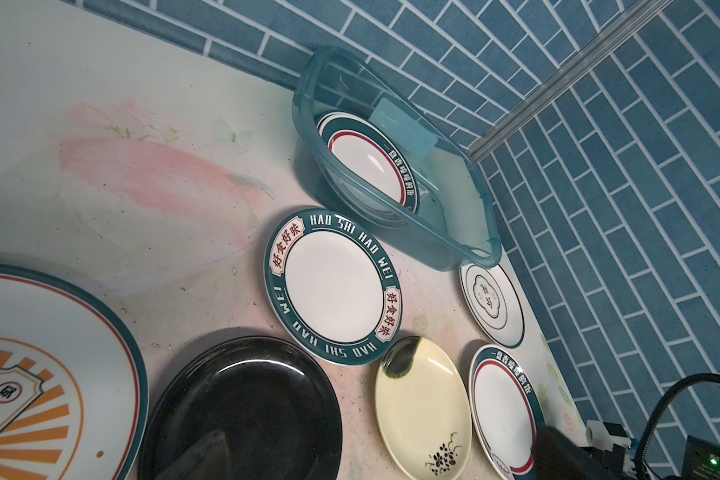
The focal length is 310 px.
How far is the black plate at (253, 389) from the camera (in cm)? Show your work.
Physical size ≈ 14.8 cm
Edges: (159, 400), (340, 450)
Size in the image = √((340 - 159)² + (450 - 400)²) = 188 px
Distance = focal length · physical size / size in the image = 310 · 14.8 / 188 = 24.4 cm
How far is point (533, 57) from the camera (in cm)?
62.9
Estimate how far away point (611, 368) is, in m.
0.645
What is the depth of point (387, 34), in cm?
48.2
